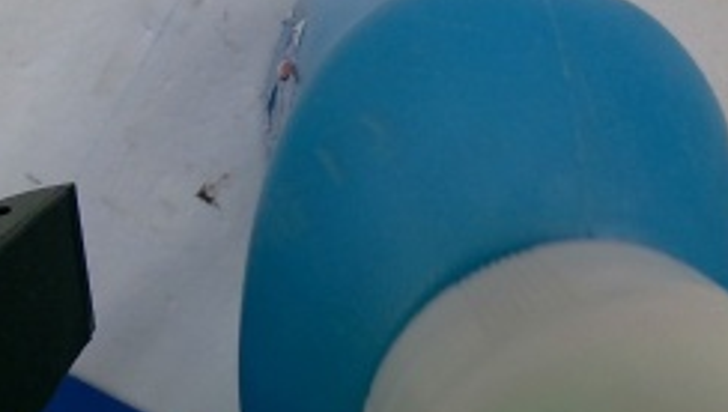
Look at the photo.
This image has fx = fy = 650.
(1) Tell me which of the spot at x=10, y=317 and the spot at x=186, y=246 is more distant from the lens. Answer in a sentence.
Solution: That's the spot at x=186, y=246.
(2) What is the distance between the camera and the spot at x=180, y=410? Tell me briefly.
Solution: Approximately 246 mm.
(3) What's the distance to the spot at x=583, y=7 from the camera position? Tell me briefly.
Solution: 61 mm from the camera.
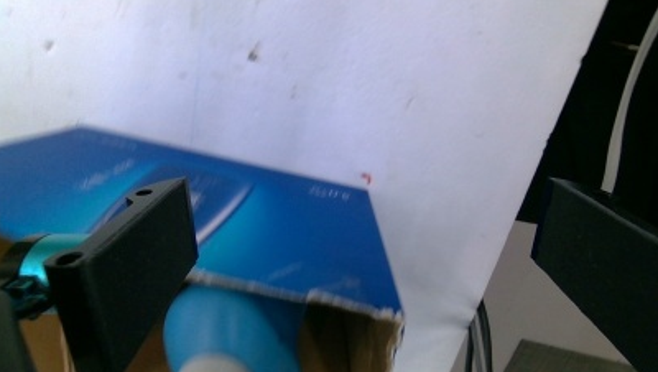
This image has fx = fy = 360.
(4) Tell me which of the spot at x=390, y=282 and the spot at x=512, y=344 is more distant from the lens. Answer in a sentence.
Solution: That's the spot at x=512, y=344.
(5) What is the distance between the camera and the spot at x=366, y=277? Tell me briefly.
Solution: Approximately 181 mm.
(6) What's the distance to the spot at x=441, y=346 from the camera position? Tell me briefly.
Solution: 377 mm from the camera.
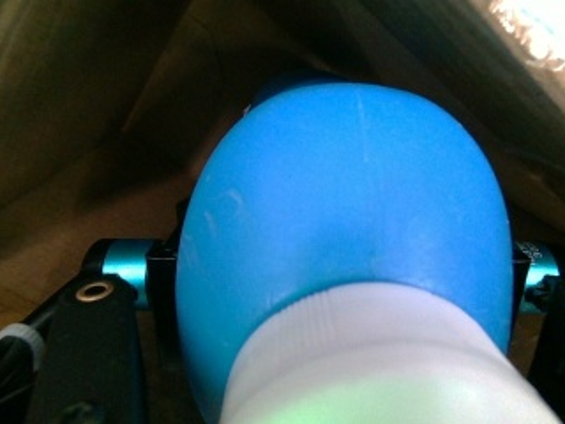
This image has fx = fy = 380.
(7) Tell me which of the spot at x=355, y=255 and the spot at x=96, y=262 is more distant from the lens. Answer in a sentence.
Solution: That's the spot at x=96, y=262.
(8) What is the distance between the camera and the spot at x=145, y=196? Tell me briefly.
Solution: Approximately 164 mm.
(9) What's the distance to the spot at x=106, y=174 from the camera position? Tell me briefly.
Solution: 155 mm from the camera.
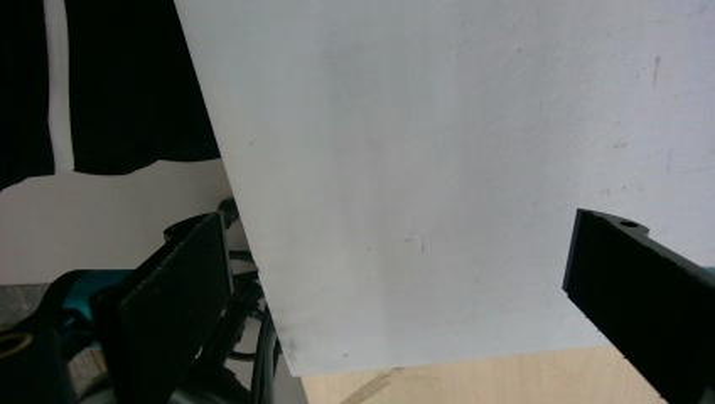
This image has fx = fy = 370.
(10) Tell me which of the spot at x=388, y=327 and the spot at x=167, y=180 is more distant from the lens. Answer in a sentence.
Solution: That's the spot at x=167, y=180.
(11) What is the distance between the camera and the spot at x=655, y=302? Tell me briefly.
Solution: Approximately 72 mm.
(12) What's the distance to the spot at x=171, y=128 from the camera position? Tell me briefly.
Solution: 301 mm from the camera.
